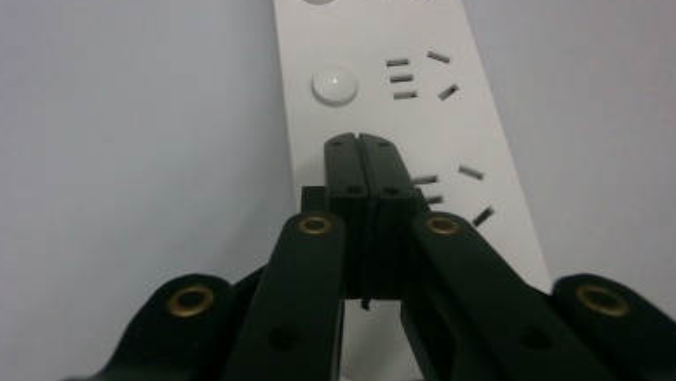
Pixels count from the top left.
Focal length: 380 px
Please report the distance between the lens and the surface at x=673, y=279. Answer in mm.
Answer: Its depth is about 139 millimetres.
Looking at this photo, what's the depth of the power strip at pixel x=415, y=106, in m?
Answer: It's roughly 0.123 metres from the lens.
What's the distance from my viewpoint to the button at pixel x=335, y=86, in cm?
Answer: The button at pixel x=335, y=86 sits about 12.3 centimetres away.
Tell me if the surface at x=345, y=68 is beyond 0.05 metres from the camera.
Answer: yes
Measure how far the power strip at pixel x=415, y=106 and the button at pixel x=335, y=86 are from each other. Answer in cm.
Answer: They're about 2.7 centimetres apart.
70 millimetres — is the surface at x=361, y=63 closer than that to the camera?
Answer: no
